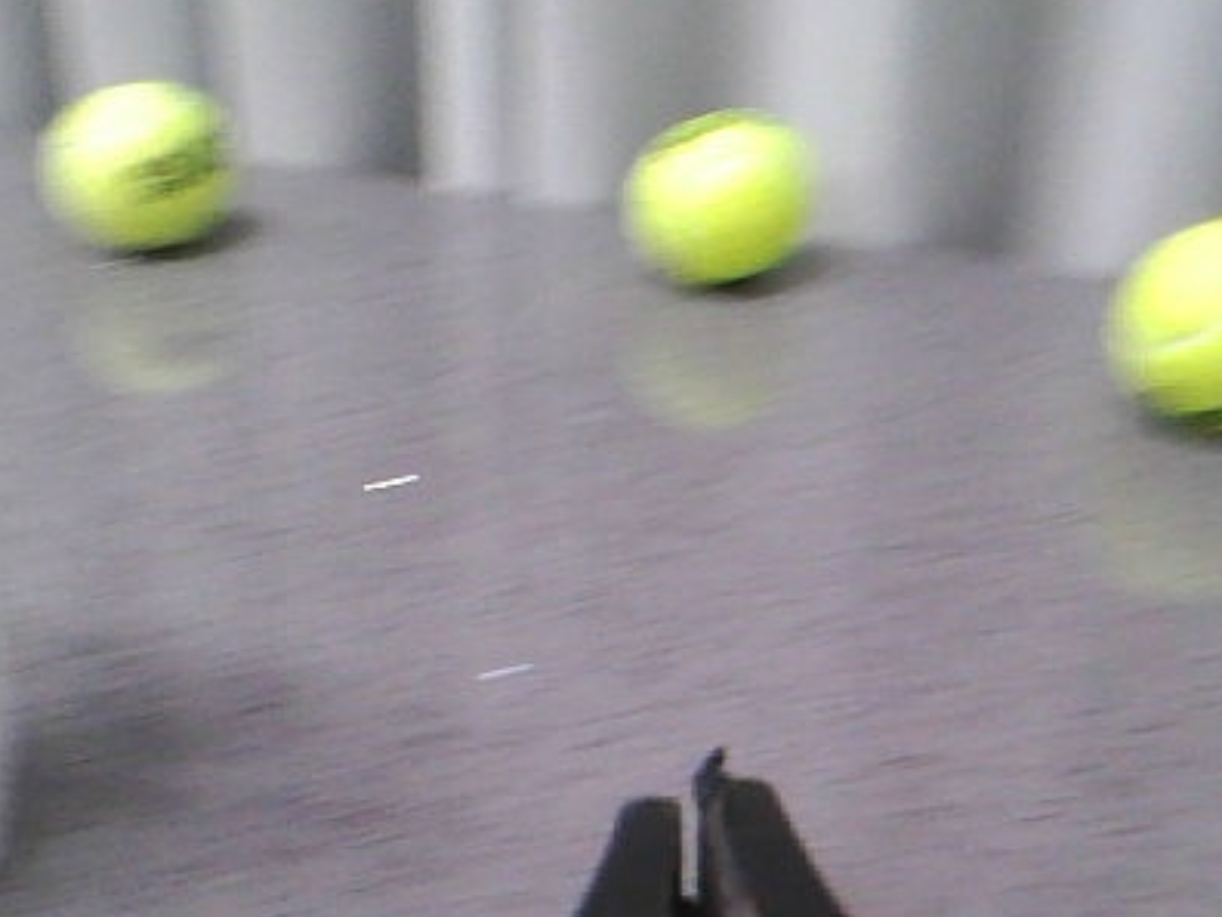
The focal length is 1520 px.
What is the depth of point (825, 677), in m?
0.384
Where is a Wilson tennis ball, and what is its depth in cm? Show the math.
Location: (137, 177)
Edge pixels: (137, 84), (137, 248)
Span in pixels = 248 - 84 = 164 px
Actual span ≈ 6.6 cm
Distance from the camera = focal length · actual span / span in pixels = 1520 · 6.6 / 164 = 61.2 cm
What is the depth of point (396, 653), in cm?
39.3
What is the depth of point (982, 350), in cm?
56.4
